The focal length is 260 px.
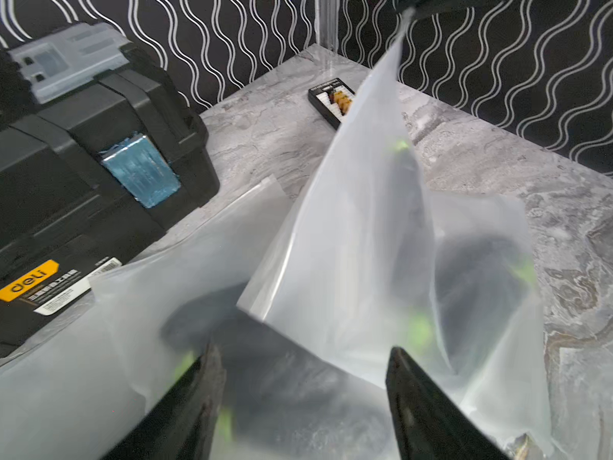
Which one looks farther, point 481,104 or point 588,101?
point 481,104

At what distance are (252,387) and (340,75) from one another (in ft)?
1.642

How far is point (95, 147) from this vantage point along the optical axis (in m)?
0.227

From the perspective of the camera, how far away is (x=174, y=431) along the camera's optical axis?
6.6 centimetres

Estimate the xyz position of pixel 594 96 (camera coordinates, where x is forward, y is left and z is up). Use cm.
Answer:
(34.5, -39.3, 17.1)

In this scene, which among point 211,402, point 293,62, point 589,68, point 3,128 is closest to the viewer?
point 211,402

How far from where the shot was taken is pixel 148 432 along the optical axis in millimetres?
62

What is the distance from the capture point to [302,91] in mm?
473

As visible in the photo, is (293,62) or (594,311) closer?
(594,311)

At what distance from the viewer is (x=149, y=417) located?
0.217 ft

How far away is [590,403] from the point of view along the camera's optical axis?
0.240 meters

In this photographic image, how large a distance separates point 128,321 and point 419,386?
0.323 metres

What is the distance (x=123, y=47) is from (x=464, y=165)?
43.4 centimetres

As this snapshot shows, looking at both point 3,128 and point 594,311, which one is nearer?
point 3,128

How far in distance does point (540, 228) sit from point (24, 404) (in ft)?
1.952

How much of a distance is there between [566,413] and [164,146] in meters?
0.445

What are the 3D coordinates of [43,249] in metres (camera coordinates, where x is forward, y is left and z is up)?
(0.242, 0.249, -0.017)

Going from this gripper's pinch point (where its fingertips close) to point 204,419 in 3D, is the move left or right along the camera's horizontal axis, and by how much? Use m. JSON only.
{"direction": "left", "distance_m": 0.032}

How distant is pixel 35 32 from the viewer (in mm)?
290

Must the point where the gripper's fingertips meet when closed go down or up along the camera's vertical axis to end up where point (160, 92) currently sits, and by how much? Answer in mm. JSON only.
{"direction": "up", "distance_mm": 169}

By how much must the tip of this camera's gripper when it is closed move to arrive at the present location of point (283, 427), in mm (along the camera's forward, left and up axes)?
(144, 21, -121)

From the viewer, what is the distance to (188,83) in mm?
452

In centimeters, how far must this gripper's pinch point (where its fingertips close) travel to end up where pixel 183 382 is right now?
4.1

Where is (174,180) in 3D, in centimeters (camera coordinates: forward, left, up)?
(29.3, 15.2, 5.4)

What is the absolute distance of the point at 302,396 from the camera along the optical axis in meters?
0.252

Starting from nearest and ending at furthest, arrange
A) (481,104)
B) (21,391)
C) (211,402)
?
1. (211,402)
2. (21,391)
3. (481,104)

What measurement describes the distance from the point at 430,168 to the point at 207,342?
1.177 ft
